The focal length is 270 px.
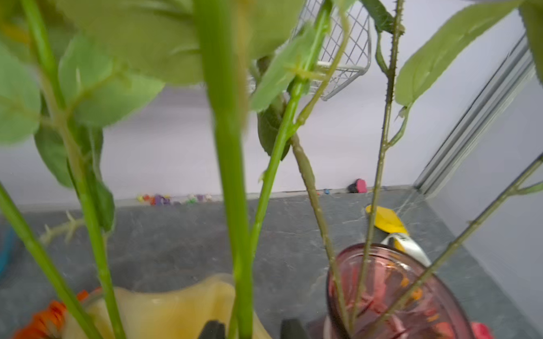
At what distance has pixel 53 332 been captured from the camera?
25.0 cm

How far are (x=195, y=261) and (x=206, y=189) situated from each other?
0.151 m

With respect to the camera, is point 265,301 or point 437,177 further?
point 437,177

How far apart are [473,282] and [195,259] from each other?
1.588 feet

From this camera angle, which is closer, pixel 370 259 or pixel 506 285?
pixel 370 259

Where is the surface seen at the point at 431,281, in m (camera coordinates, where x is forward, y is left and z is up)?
(0.206, -0.114, -0.076)

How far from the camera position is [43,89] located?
0.085 m

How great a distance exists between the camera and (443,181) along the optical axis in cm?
64.5

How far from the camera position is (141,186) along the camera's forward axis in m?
0.469

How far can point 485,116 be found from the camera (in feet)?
1.894

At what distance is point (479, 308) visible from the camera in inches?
18.57

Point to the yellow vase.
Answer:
(158, 331)

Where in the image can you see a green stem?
[236,191]

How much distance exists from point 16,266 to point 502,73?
0.843 m

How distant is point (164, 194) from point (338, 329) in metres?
0.405

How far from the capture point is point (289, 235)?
48.3 centimetres

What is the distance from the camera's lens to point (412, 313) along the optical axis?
19.5 centimetres

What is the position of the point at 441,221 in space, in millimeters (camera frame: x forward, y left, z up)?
(611, -356, -105)
